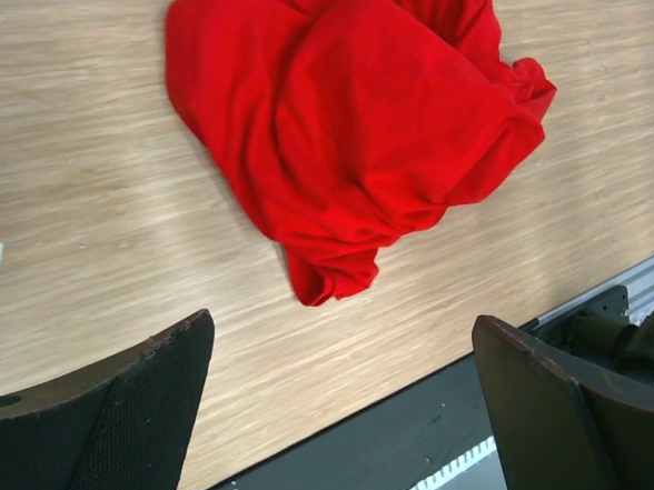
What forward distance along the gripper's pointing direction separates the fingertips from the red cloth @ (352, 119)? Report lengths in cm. roughly 20.1cm
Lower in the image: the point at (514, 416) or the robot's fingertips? the point at (514, 416)
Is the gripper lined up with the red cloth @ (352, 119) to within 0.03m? nope
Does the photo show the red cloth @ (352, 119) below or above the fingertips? above
